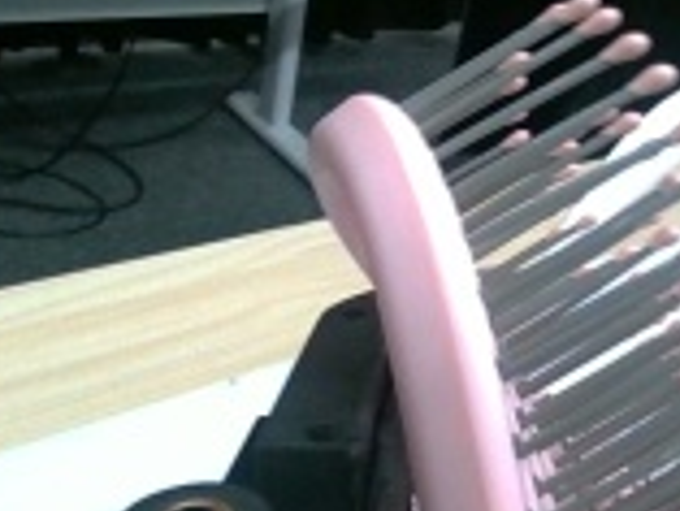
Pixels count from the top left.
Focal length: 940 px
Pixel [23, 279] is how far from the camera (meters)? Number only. 1.44
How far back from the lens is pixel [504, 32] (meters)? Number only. 1.56
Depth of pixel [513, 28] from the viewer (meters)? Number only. 1.55
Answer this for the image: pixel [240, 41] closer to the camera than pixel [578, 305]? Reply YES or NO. NO.
